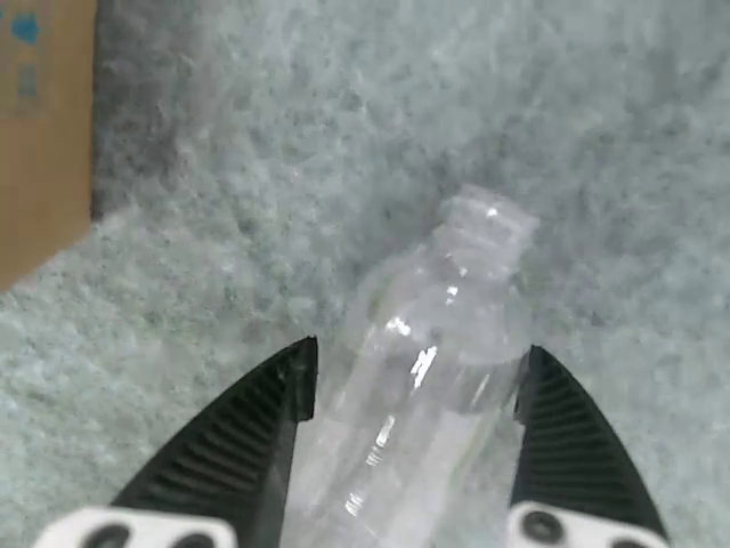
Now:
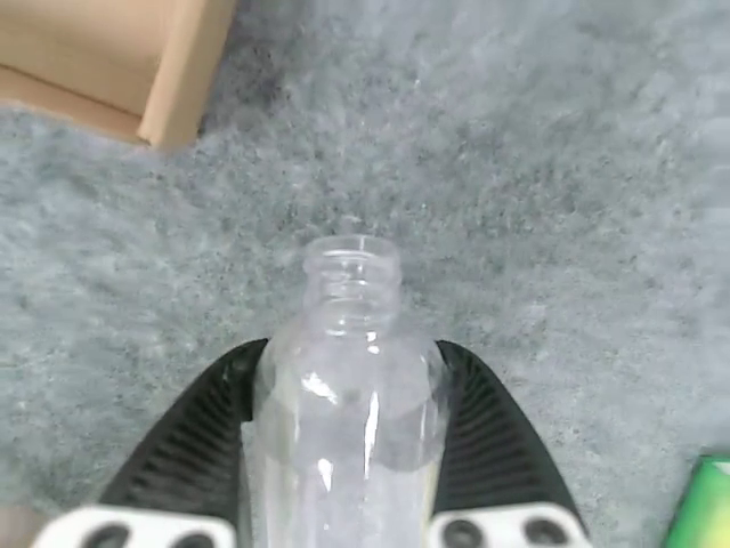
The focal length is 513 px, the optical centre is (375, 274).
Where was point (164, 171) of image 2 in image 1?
[69, 266]
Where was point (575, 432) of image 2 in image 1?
hidden
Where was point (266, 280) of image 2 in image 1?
[214, 376]
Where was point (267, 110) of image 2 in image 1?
[166, 180]
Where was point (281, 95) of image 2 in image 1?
[177, 160]
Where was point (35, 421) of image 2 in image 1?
[17, 522]
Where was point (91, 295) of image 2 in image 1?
[26, 407]
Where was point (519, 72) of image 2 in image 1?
[517, 69]
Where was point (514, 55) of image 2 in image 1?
[506, 45]
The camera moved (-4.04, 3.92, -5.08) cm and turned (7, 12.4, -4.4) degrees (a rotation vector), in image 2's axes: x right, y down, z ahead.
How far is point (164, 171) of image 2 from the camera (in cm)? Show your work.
Match in image 1: (69, 266)
Lens distortion: small
Without the rotation = (69, 266) rotated by (-7, -12.4, 4.4) degrees = (-109, 301)
Disparity in x = -109 - 164 = -273 px
Pixels from centre = -109 - 375 = -484 px
Depth = (focal length * move right - pixels from centre * move ahead) / disparity = (513 * (-4.04) - (-484) * (-5.08)) / (-273) = (-2072.52 - 2458.72) / (-273) = -4531.24 / (-273) = 16.6 cm
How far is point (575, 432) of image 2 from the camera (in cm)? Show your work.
Match in image 1: hidden, so can't triangulate
Depth by eye ≈ 22.3 cm
